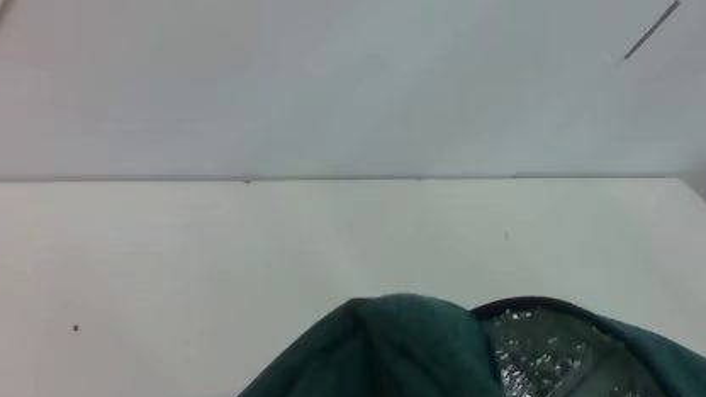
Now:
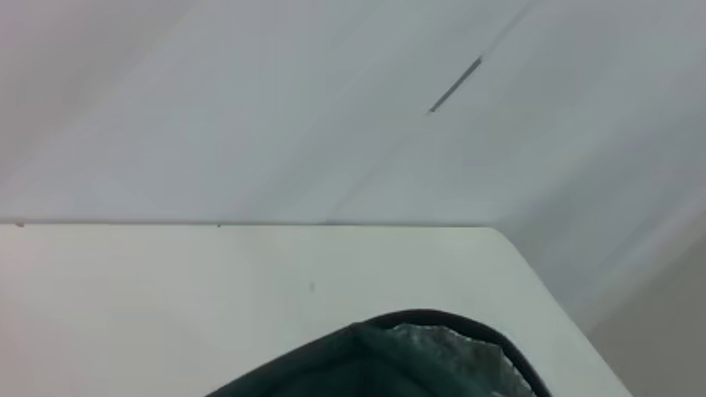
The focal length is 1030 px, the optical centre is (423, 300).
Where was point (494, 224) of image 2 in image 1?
[679, 175]
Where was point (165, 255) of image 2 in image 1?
[370, 210]
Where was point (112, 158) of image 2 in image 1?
[326, 117]
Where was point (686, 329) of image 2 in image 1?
out of view
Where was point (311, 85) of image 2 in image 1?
[510, 38]
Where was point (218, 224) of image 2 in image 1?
[415, 180]
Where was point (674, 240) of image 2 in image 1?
out of view
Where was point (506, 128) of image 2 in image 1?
[697, 74]
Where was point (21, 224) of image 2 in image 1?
[244, 182]
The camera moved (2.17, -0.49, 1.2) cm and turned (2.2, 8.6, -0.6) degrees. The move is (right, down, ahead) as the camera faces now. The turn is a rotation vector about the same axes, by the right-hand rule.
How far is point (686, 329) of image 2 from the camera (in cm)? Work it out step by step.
In image 1: out of view, so can't triangulate
Depth by eye: about 169.5 cm
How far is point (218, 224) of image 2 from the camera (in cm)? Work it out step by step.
In image 1: (415, 180)
Lens distortion: small
With the camera's turn undone = (415, 180) rotated by (-2.2, -8.6, 0.6) degrees = (260, 218)
Shift in x = 260 - 218 = 42 px
Pixels from centre = 260 - 423 = -163 px
Depth = (focal length * move right - pixels from centre * move ahead) / shift = (1030 * 2.17 - (-163) * 1.2) / 42 = (2235.1 - (-195.6)) / 42 = 2430.7 / 42 = 57.9 cm
